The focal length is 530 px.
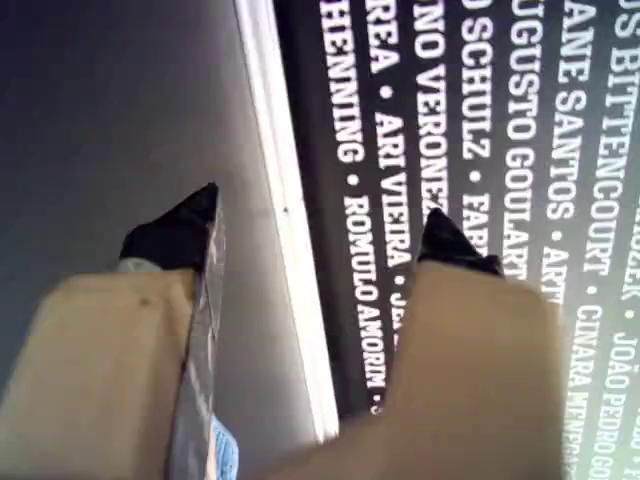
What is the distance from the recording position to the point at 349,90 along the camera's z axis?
50.3cm

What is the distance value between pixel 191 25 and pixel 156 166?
0.385 ft

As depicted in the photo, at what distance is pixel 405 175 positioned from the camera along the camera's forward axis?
0.550 m

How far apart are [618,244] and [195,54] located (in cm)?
47.0

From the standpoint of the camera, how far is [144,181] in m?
0.363

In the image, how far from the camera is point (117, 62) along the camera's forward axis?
336 mm

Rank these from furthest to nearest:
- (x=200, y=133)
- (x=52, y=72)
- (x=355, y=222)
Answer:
(x=355, y=222)
(x=200, y=133)
(x=52, y=72)

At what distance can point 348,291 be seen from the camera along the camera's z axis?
66.6 centimetres

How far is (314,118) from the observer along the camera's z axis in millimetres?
526

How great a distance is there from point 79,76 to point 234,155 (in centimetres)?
16.9

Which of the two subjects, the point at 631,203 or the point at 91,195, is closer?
the point at 91,195

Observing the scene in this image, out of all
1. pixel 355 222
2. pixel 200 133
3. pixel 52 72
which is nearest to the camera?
pixel 52 72

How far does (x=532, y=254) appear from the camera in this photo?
585 millimetres

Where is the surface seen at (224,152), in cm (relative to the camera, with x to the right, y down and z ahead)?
(-6.1, -8.1, 44.7)

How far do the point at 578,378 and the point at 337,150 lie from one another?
1.421ft

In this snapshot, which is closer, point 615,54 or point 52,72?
point 52,72

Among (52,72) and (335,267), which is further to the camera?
(335,267)

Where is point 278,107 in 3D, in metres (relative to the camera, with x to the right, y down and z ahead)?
(-0.017, -0.131, 0.493)

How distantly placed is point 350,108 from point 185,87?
180 millimetres

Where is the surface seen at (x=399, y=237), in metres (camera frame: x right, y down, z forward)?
(0.117, -0.012, 0.603)

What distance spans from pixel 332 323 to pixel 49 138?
0.468 metres

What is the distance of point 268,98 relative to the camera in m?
0.486

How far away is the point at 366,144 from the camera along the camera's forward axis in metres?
0.536
